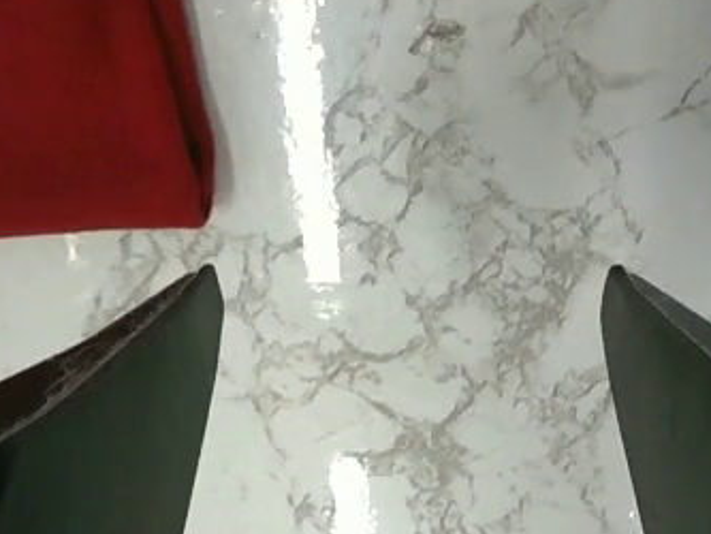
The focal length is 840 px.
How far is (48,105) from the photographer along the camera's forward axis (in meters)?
0.205

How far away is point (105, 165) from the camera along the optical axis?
208mm

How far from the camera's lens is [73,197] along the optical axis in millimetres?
214

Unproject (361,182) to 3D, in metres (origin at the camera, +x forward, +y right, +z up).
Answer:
(0.203, 0.002, 0.021)

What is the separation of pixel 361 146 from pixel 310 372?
0.067 metres

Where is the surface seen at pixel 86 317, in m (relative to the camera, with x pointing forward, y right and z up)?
(0.244, -0.075, -0.014)

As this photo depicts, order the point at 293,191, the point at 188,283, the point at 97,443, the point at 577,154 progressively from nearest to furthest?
the point at 97,443 → the point at 188,283 → the point at 577,154 → the point at 293,191

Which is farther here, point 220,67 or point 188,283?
point 220,67

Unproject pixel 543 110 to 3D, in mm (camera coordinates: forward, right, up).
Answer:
(183, 42, 35)

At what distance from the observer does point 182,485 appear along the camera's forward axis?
133 millimetres

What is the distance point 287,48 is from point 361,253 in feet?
0.177

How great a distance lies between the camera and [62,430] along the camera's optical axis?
9.0cm

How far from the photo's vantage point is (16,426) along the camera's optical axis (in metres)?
0.088

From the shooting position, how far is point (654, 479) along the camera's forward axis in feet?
0.394

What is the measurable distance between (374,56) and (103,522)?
0.398 ft

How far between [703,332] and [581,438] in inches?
4.45

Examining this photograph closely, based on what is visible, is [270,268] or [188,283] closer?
[188,283]

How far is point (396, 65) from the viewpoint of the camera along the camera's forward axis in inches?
7.41

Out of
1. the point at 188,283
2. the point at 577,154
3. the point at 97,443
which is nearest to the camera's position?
the point at 97,443

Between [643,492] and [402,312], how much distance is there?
3.83 inches

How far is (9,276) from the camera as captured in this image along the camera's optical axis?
0.246 metres

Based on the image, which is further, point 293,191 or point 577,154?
point 293,191

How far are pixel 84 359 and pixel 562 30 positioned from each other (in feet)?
0.395
